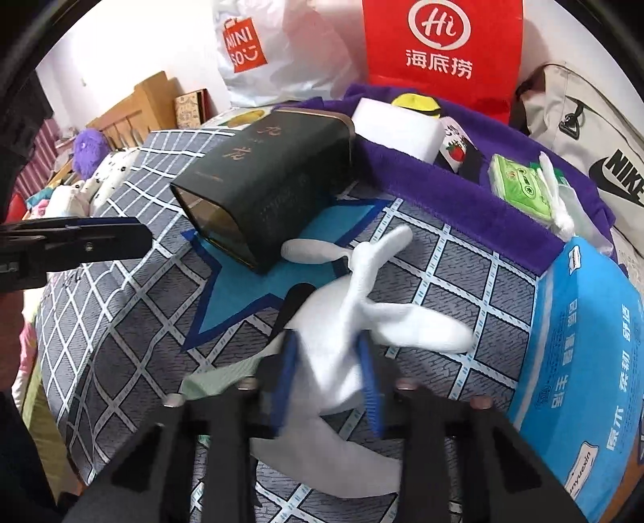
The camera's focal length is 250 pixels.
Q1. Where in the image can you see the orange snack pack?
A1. This photo doesn't show any orange snack pack.

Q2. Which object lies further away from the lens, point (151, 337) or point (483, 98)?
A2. Point (483, 98) is further away.

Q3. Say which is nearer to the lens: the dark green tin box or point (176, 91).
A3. The dark green tin box, I think.

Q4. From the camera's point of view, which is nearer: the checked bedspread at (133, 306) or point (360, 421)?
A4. I'd say point (360, 421).

